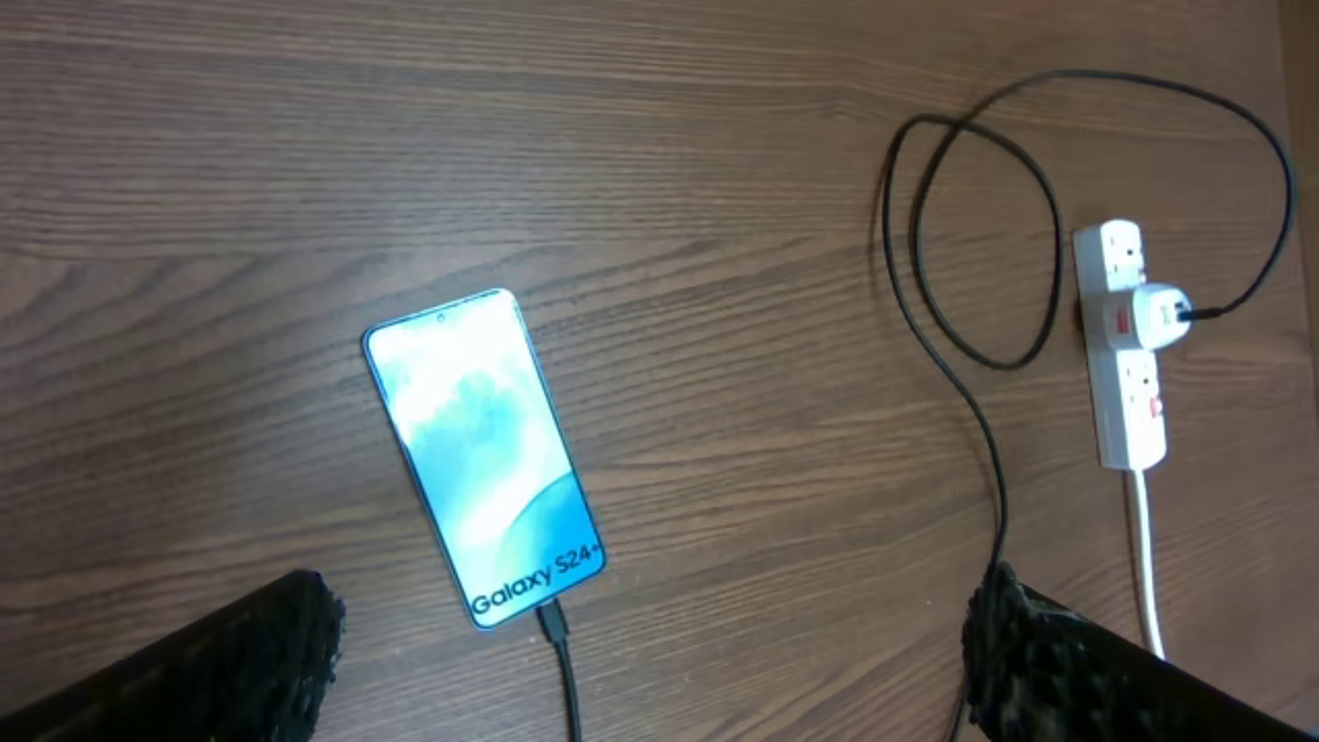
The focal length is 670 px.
the phone at 450,357 width estimate (centimeters) ... 7
the phone at 450,357 real-world length (centimeters) ... 16
